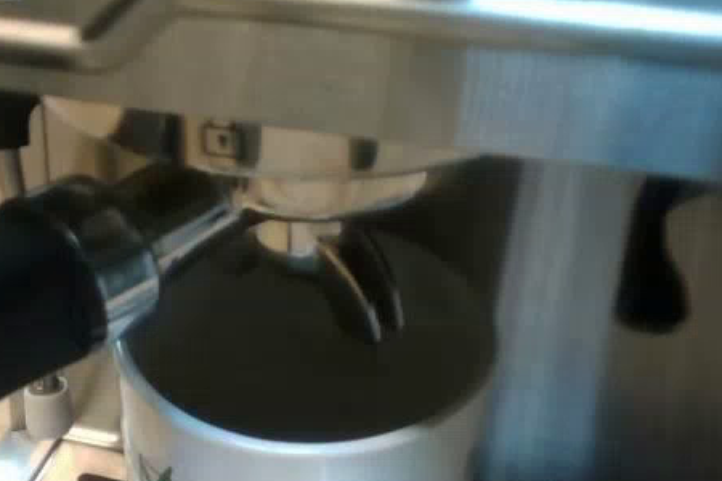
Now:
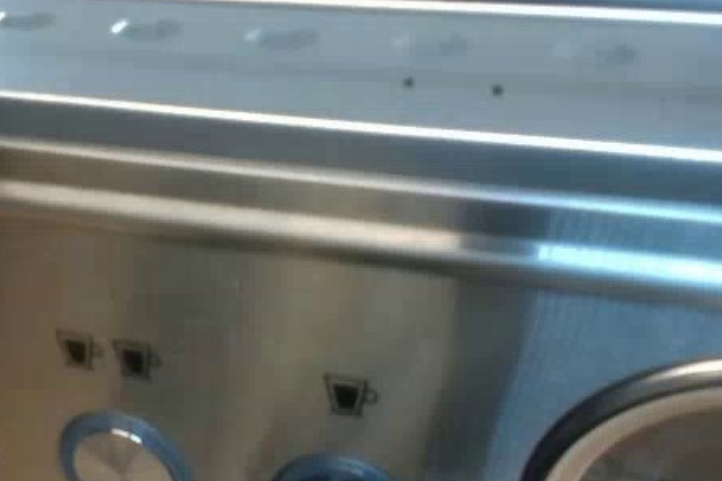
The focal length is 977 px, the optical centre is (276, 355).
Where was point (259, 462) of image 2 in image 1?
out of view
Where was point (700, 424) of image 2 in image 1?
out of view
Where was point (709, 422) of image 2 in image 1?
out of view
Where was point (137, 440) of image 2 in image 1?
out of view
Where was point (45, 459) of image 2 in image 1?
out of view
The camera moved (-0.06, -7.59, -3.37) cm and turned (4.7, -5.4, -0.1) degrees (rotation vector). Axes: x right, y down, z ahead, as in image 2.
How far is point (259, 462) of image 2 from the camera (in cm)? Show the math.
In image 1: out of view, so can't triangulate
Estimated depth ~ 12.1 cm
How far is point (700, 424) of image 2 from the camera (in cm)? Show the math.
In image 1: out of view, so can't triangulate
Estimated depth ~ 9.9 cm
